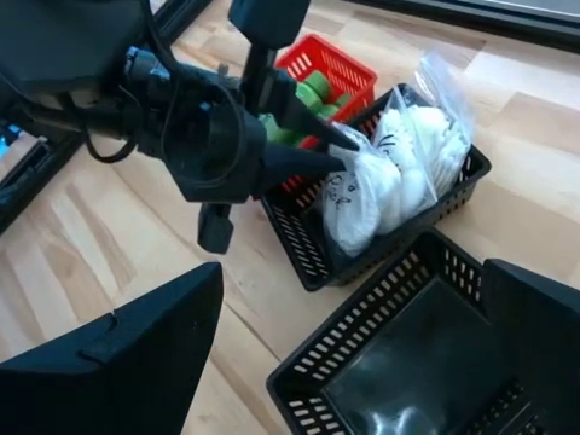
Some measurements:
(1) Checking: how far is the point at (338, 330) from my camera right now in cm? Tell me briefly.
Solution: About 27.0 centimeters from the camera.
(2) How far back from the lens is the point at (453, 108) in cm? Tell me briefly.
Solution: Looks like 26.7 centimeters.
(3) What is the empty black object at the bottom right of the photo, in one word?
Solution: Basket
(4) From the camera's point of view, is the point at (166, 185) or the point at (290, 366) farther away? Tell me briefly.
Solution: The point at (166, 185), by depth.
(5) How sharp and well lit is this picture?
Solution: The scene is fairly bright but slightly soft, and the dark robot parts show little detail.
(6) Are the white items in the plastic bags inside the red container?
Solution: No, a black one
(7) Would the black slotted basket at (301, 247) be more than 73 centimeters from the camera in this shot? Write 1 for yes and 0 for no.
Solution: 0
